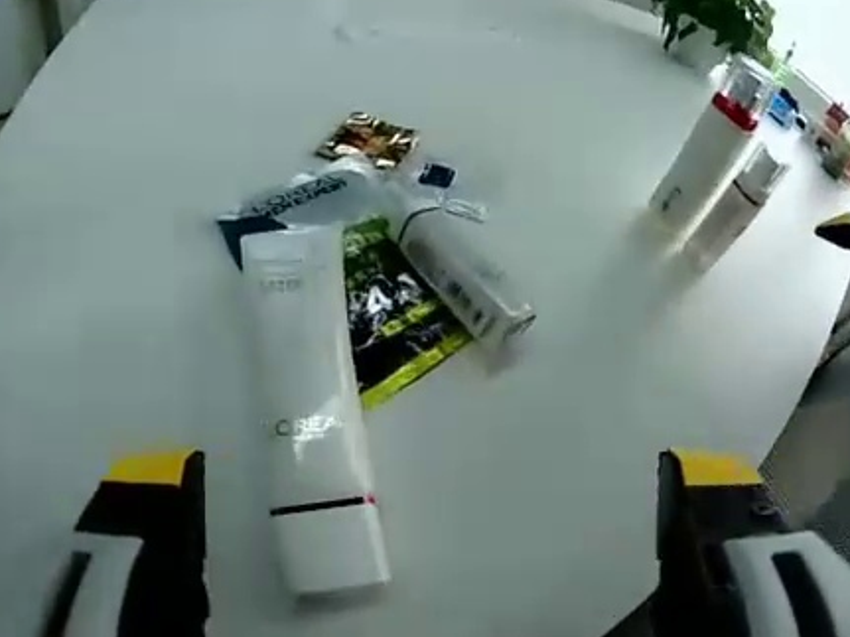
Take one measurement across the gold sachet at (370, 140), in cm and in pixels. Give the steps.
True size ≈ 6.7 cm
Edges: (331, 134), (413, 148)
Apparent size = sqrt((413 - 331)^2 + (148 - 134)^2) = 83 px
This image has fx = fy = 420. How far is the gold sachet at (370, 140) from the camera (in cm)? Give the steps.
Distance = focal length * true size / apparent size = 420 * 6.7 / 83 = 33.9 cm
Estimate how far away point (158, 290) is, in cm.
20.1
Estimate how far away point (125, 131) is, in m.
0.281
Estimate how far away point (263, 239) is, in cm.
22.7
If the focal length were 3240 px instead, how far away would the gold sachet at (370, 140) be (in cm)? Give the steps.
Distance = focal length * true size / apparent size = 3240 * 6.7 / 83 = 261.5 cm
